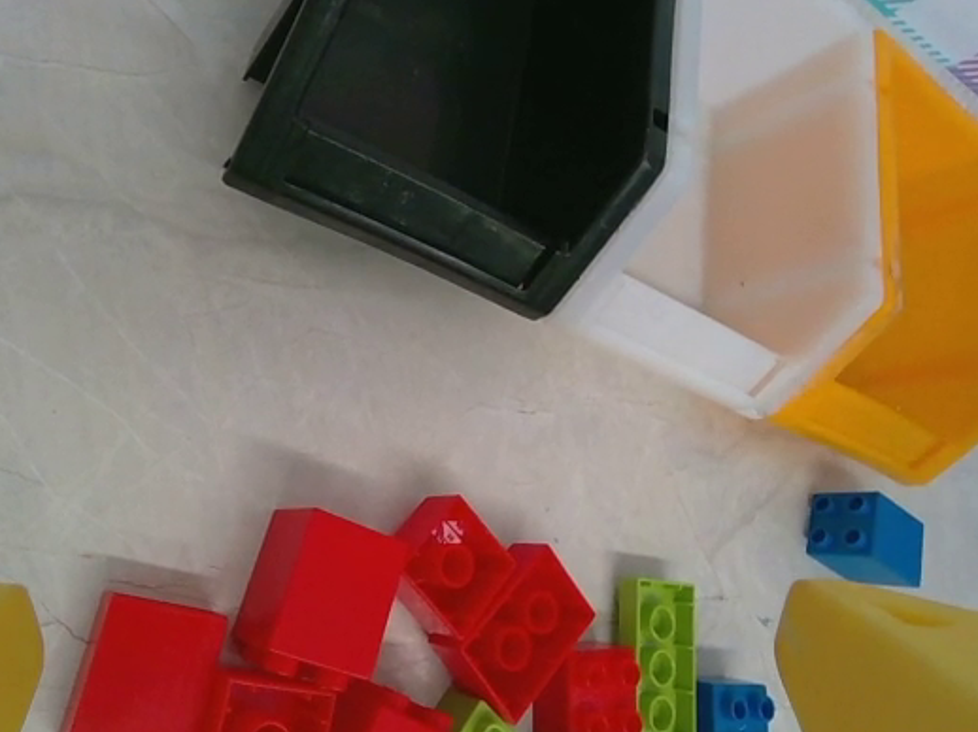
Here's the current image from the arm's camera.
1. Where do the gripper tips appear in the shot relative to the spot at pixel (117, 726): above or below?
In the shot, the gripper tips are above the spot at pixel (117, 726).
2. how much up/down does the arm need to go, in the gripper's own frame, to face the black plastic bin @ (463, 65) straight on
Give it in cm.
Looks like 4 cm up.
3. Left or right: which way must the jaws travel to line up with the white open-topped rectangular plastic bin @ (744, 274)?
Right.
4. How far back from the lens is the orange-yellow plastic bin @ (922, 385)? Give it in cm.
Around 37 cm.
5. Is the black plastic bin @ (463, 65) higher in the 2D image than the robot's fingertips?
Yes.
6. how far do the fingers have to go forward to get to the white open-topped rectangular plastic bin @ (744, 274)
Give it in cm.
Roughly 25 cm ahead of the tips.
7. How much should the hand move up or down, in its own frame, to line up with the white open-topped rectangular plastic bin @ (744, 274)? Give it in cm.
The gripper should go 5 cm down.
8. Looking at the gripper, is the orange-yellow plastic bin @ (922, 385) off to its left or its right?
Right, I think.
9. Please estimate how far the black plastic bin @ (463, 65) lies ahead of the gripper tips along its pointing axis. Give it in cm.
Something like 26 cm.
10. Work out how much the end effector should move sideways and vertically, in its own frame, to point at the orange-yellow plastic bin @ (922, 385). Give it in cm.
Shift 26 cm right and 11 cm down.
